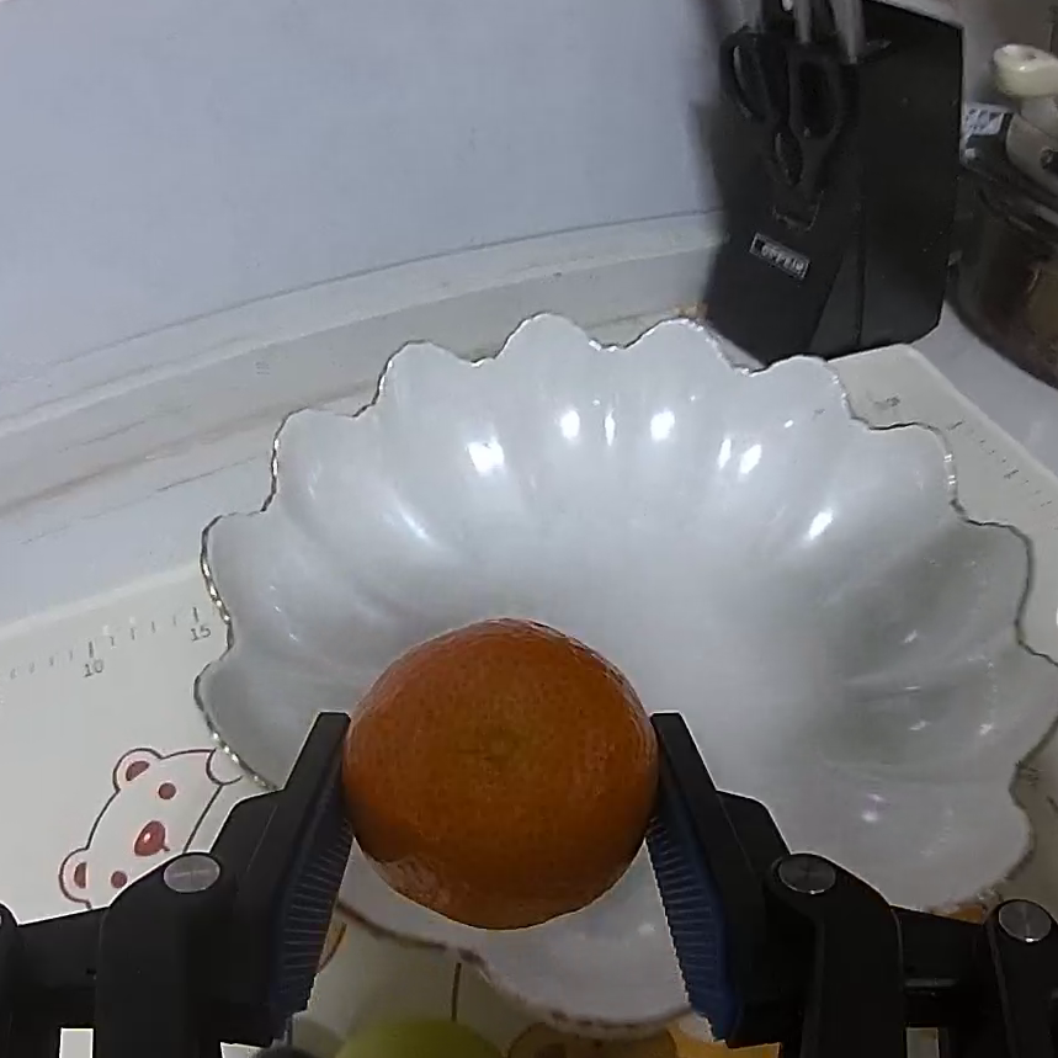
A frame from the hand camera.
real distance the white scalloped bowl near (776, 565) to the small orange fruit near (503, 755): 24.6 cm
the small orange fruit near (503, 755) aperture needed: 4.2 cm
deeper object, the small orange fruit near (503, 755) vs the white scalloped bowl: The white scalloped bowl
